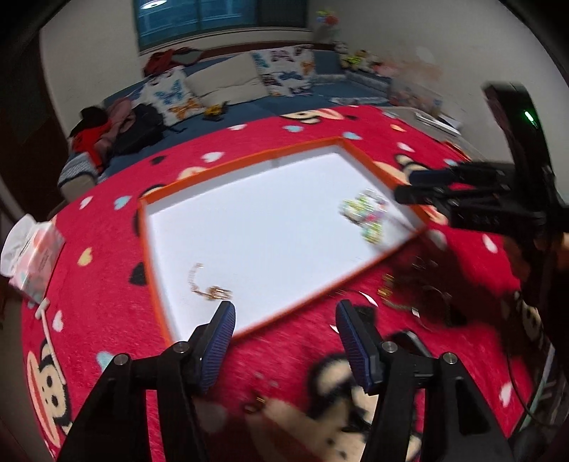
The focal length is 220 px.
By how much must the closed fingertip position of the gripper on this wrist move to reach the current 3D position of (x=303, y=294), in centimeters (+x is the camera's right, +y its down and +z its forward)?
(1.7, 0.8, 6.4)

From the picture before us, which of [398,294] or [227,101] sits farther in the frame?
[227,101]

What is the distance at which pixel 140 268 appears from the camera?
0.20m

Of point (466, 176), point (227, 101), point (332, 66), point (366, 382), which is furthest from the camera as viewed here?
point (332, 66)

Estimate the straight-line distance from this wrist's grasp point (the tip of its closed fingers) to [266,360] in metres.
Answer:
0.07

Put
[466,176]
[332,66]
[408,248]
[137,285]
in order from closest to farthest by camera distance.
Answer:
[466,176] < [137,285] < [408,248] < [332,66]

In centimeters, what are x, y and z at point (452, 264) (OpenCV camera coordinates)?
(21.3, 2.1, 21.8)

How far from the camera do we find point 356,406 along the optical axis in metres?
0.14

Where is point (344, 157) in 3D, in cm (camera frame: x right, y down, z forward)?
(9.3, -14.2, 31.8)

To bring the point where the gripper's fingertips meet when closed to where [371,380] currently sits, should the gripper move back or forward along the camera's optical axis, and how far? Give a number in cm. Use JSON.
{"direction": "back", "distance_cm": 6.8}

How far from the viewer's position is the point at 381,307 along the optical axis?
0.19 meters

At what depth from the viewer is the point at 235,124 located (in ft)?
3.56

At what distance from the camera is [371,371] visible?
6.5 cm

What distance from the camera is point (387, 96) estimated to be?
1.46 metres

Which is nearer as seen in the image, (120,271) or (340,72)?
(120,271)

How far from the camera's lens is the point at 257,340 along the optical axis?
170 millimetres

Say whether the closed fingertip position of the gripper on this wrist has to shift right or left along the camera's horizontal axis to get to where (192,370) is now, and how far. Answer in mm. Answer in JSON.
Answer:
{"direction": "left", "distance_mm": 34}

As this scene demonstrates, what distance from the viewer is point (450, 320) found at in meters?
0.18

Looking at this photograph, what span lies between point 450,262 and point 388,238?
9.5cm

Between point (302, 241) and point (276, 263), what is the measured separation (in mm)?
38

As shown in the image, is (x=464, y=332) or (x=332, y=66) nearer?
(x=464, y=332)

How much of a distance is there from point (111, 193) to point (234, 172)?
0.23 metres

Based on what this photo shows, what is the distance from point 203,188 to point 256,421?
25.8 centimetres

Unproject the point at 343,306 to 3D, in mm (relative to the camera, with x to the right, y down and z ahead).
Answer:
(29, 30, 103)

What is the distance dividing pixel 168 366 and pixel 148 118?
4.678 ft

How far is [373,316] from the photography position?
0.609 ft

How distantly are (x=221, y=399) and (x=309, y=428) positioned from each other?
0.07 meters
